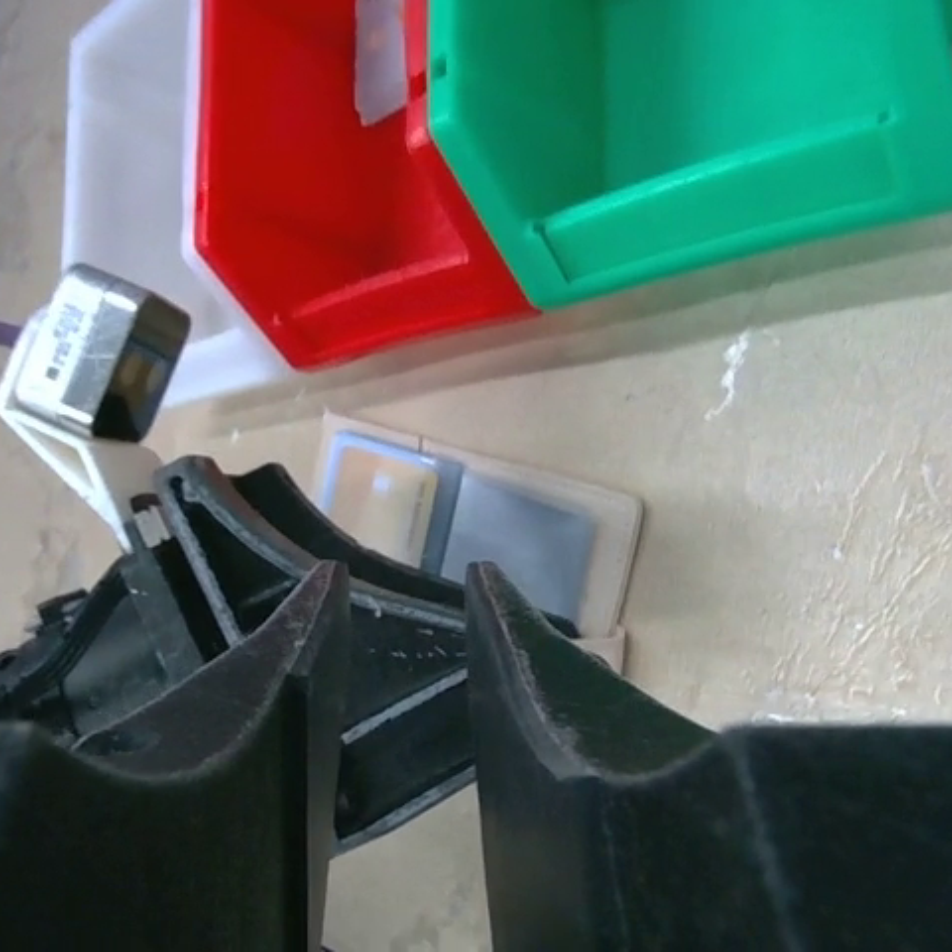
approach-axis distance from the gripper tips to the white bin at <133, 119>:
325mm.
